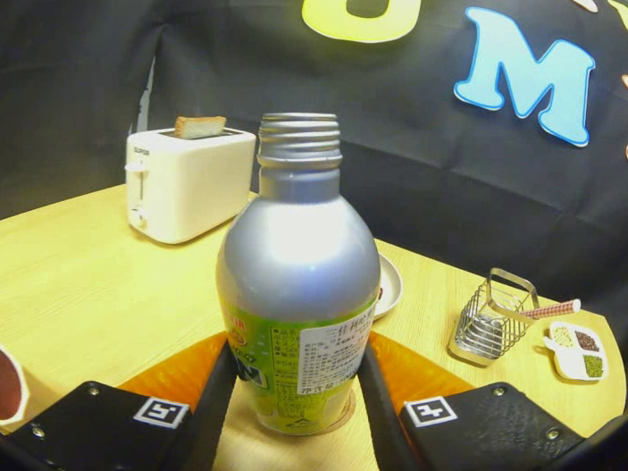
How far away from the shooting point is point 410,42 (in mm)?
458

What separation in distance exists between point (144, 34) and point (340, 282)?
1.092 m

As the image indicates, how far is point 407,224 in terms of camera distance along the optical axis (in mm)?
603

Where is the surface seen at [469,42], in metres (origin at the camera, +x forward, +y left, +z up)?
(0.406, -0.331, 0.444)

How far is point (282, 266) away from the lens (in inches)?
3.31

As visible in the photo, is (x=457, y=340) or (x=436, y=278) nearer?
(x=457, y=340)

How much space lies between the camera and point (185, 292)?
0.319 metres

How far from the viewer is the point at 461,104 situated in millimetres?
472

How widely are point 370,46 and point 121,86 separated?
77.1 cm

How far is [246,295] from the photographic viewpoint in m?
0.087

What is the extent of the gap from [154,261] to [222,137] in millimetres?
238

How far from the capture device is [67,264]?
0.307m

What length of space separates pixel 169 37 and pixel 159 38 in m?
0.053

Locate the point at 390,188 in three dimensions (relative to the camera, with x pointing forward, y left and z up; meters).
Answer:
(0.593, -0.162, 0.112)

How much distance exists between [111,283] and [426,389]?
1.190ft

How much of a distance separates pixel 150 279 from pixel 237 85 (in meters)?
0.613

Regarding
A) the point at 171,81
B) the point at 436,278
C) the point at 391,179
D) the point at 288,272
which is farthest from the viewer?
the point at 171,81

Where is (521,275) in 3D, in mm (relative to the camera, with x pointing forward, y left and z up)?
(523, -459, -108)

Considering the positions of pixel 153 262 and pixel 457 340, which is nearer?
pixel 457 340

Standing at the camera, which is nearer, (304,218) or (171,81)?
(304,218)

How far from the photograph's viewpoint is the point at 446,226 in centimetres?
56.9

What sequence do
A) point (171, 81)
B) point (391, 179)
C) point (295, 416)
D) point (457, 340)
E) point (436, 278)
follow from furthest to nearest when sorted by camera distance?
1. point (171, 81)
2. point (391, 179)
3. point (436, 278)
4. point (457, 340)
5. point (295, 416)

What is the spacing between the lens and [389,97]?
20.75 inches
